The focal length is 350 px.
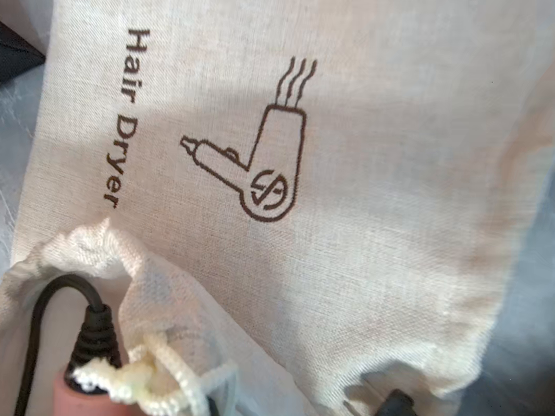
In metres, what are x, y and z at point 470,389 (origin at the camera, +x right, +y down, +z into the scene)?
(0.077, 0.071, 0.168)

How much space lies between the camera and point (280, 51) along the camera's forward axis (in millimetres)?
168

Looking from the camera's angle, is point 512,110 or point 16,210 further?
point 16,210

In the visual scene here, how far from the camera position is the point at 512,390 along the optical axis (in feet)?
0.55

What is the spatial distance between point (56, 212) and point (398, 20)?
193 millimetres

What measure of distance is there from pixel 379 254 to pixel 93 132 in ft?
0.52

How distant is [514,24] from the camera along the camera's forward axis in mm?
146

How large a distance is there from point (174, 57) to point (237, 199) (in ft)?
0.24

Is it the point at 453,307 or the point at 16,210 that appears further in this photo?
the point at 16,210

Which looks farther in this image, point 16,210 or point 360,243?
point 16,210

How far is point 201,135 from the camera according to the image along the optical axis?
0.573ft

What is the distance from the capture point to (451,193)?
16.1 centimetres

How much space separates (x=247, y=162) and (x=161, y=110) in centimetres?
5.2

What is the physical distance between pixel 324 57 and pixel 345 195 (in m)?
0.06

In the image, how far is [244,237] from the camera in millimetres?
174

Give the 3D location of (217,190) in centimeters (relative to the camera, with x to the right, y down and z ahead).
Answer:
(-3.1, -0.8, 17.5)

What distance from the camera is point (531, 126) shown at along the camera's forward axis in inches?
5.93

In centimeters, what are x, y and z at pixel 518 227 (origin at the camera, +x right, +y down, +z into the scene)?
(8.4, 0.7, 15.4)

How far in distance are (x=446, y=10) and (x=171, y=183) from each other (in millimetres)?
131

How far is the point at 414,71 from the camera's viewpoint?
15.9 cm

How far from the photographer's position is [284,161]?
0.17 metres
